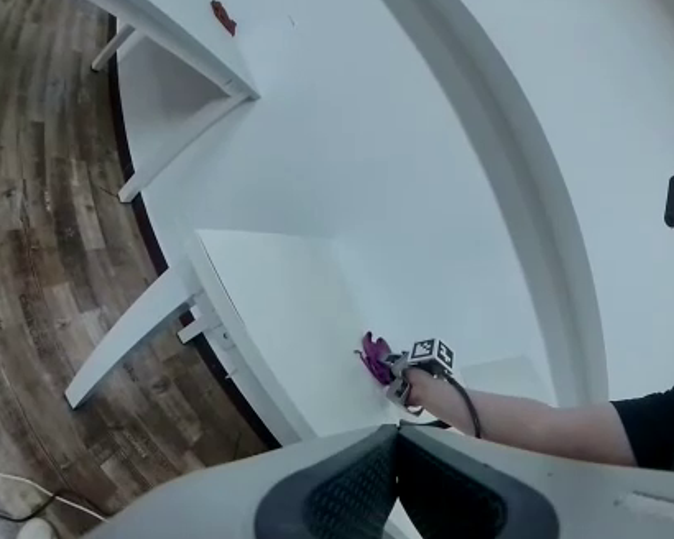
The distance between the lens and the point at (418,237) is 77 centimetres.
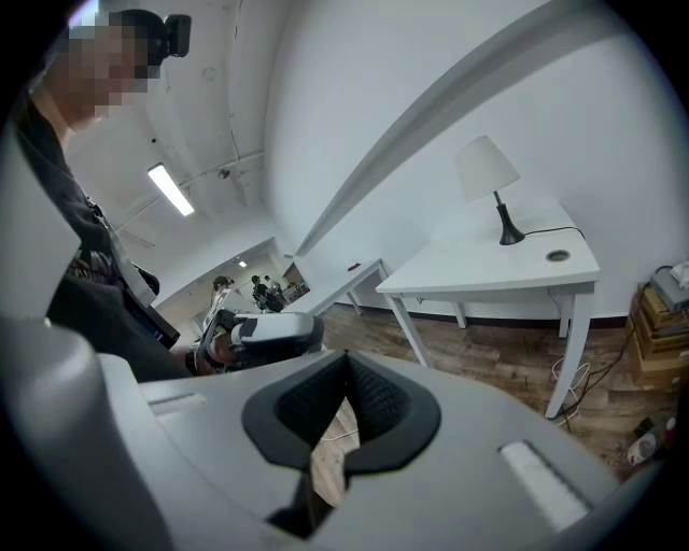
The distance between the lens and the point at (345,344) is 188 centimetres.
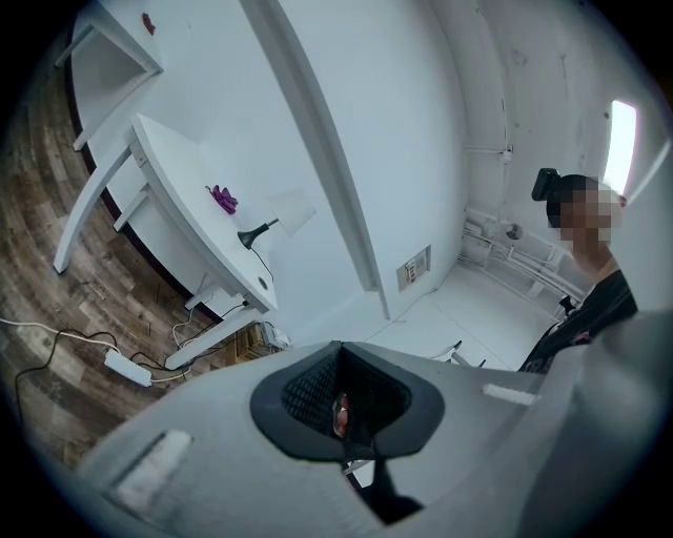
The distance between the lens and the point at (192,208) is 34 centimetres.
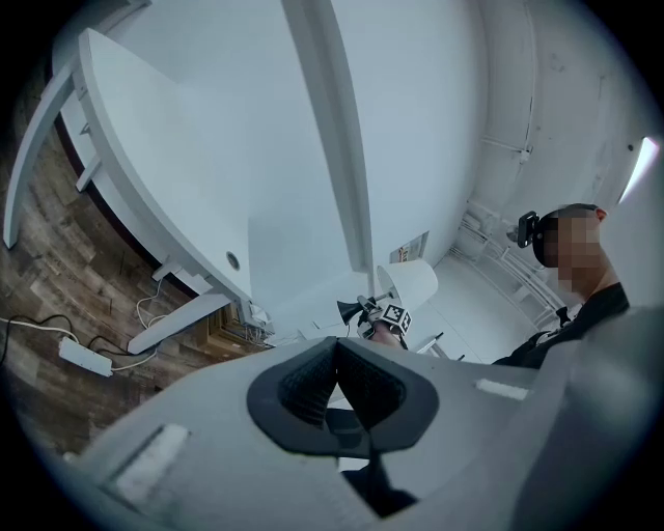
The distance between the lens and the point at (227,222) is 51 centimetres.
